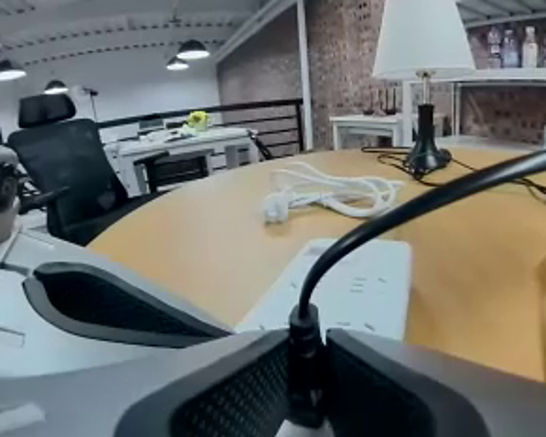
Find the depth of the black plug.
around 0.10 meters
